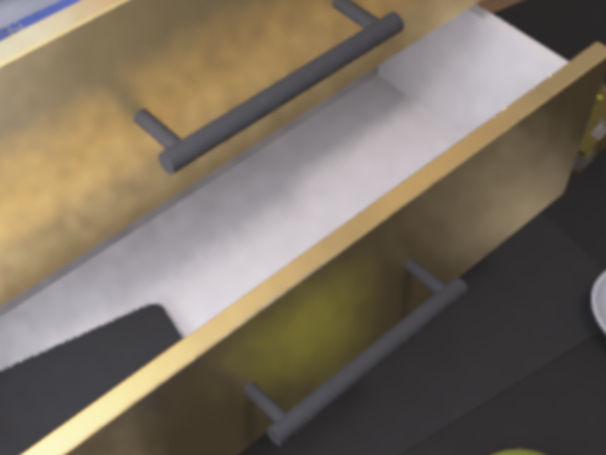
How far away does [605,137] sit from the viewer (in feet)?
3.111

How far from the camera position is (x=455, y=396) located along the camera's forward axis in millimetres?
788

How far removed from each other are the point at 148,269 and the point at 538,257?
0.374m

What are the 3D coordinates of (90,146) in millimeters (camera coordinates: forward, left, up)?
(442, 92, 35)

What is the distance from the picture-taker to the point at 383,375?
0.797 m

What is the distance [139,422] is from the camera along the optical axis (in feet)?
1.533

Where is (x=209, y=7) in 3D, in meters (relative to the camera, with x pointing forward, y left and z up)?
(0.445, 0.040, 0.095)

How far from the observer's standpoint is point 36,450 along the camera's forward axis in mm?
435

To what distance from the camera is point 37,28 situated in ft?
1.286

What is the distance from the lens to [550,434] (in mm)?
772

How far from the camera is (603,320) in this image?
0.825 m

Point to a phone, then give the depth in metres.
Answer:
(50,389), 0.588 metres
